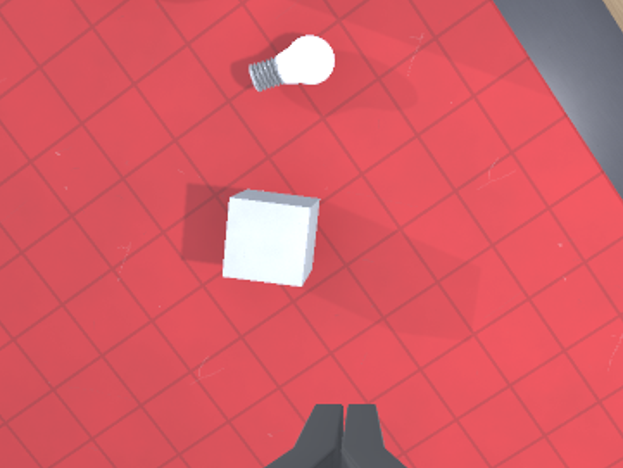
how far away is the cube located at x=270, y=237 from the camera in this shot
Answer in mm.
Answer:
395
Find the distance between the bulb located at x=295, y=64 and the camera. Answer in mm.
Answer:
397
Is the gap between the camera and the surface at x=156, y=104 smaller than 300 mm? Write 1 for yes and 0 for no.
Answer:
0
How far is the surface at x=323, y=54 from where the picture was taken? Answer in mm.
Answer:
395
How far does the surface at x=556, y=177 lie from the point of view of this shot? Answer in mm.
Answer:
413
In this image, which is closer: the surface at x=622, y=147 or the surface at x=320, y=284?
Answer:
surface at x=320, y=284
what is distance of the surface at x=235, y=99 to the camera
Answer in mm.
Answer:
431
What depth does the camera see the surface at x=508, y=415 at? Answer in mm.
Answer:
441
